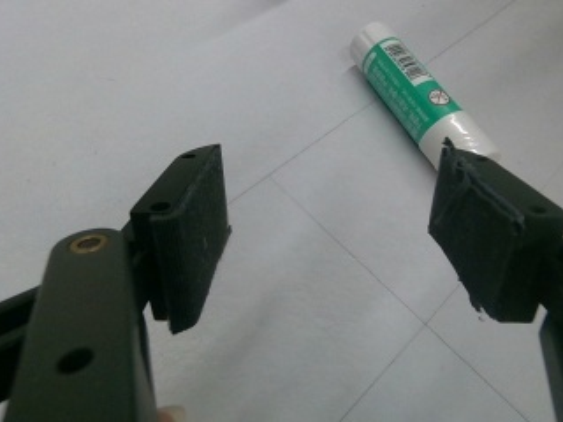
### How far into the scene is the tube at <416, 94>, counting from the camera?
About 17.4 centimeters.

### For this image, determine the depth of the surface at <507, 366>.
About 13.5 centimeters.

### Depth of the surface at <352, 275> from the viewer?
About 15.4 centimeters.

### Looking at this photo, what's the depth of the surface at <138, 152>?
About 18.5 centimeters.

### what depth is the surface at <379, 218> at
About 16.7 centimeters.

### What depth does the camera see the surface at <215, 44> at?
About 22.5 centimeters.

